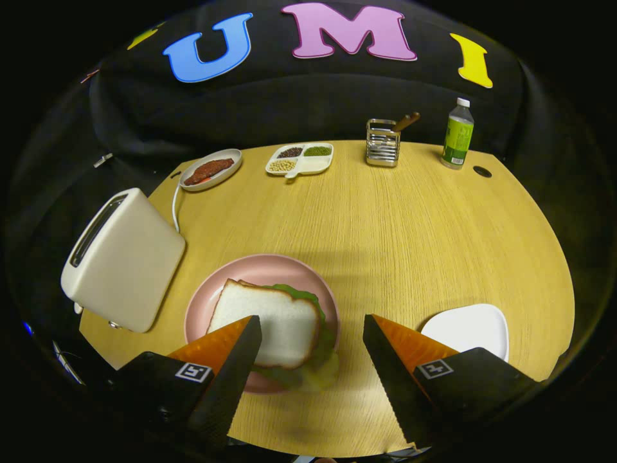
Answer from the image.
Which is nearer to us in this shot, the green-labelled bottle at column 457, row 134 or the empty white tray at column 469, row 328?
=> empty white tray
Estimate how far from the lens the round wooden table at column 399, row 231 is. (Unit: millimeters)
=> 308
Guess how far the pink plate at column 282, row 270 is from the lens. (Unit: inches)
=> 11
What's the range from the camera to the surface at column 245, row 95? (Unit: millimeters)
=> 490
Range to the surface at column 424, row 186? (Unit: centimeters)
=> 37
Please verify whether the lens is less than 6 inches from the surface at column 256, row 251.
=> No
